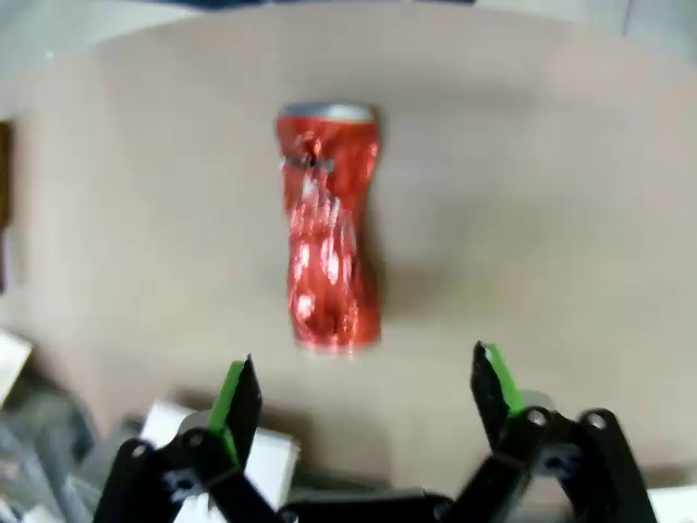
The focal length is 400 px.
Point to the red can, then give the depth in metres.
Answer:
(329,228), 0.160 metres

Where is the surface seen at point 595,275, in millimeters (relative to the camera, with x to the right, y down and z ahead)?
(120, 1, 161)

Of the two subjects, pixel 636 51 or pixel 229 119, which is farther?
pixel 229 119

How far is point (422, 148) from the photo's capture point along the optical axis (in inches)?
7.13

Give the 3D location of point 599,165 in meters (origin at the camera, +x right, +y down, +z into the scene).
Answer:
(0.120, -0.049, 0.152)

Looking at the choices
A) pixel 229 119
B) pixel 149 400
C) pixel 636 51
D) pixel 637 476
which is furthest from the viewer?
pixel 149 400

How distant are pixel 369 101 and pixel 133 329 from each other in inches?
9.34

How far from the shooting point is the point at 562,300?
168 mm

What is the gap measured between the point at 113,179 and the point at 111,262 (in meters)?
0.064

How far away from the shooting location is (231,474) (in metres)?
0.079

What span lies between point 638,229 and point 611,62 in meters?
0.080

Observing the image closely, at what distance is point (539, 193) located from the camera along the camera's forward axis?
0.541ft

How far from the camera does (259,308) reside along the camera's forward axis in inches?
9.02

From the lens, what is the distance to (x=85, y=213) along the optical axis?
0.875 ft

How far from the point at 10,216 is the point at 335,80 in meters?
0.359

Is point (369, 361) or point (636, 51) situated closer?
point (636, 51)

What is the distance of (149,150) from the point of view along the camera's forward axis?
231 mm

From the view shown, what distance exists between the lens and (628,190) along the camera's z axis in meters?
0.149
